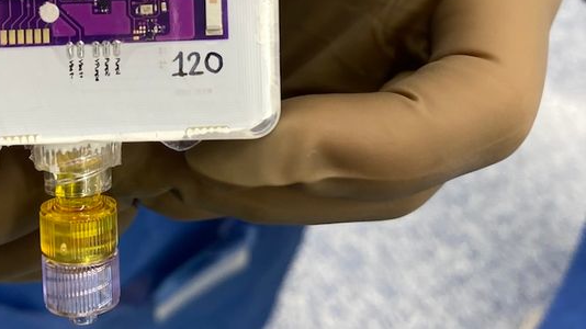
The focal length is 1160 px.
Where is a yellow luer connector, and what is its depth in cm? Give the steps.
Pixel: (78, 228)
Opposite edges: (41, 233), (115, 225)
Size in the image = √((115 - 41)² + (233 - 225)²) = 74 px
Real size ≈ 1.3 cm
Distance = focal length × real size / size in the image = 1160 × 1.3 / 74 = 20.4 cm
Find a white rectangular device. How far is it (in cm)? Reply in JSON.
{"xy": [112, 14], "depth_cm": 19.6}
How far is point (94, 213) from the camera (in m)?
0.209
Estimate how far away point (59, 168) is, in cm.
20.4
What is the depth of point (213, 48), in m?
0.198
